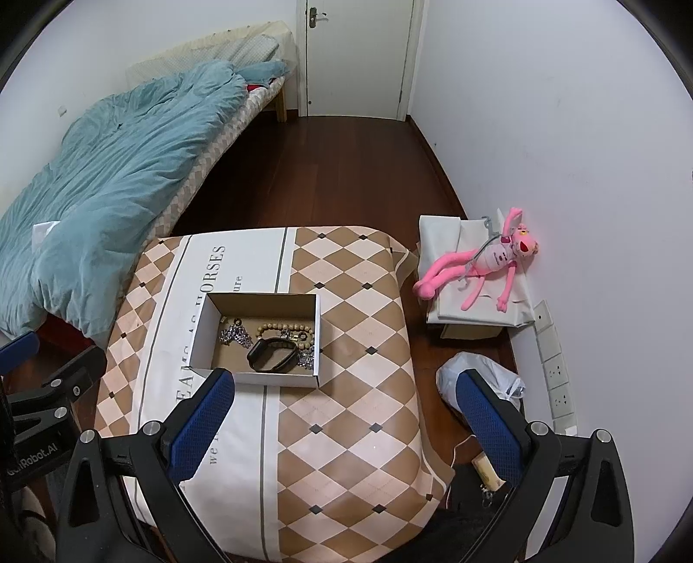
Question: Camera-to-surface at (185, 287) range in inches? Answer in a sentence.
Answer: From the viewpoint of this photo, the surface at (185, 287) is 17.8 inches away.

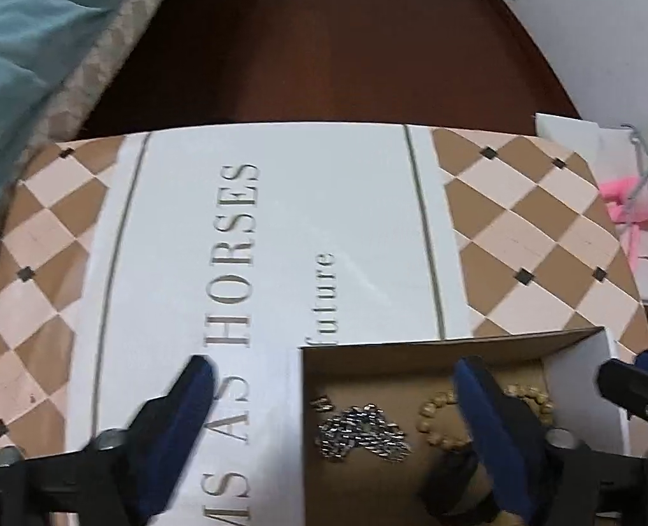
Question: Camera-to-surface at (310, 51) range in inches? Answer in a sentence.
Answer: From the viewpoint of this photo, the surface at (310, 51) is 42.1 inches away.

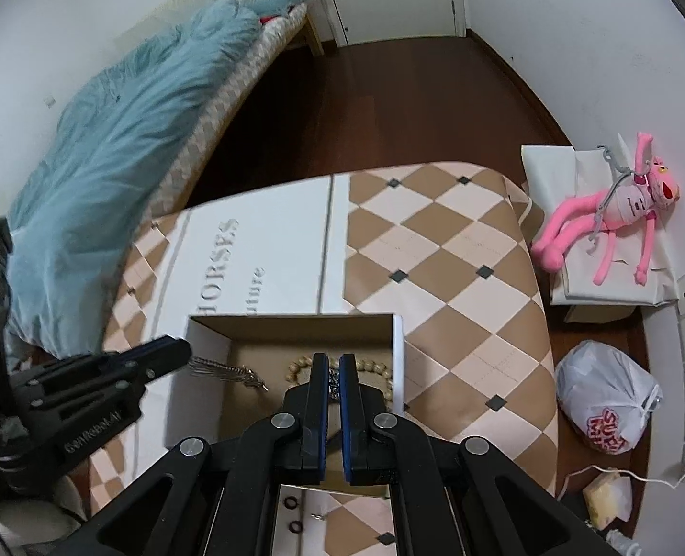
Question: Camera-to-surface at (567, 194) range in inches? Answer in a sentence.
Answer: From the viewpoint of this photo, the surface at (567, 194) is 20.8 inches away.

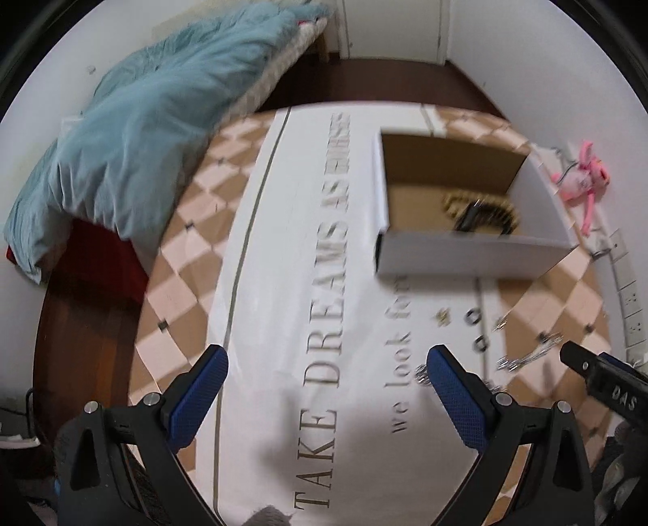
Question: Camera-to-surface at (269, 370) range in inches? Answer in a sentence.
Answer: From the viewpoint of this photo, the surface at (269, 370) is 7.5 inches away.

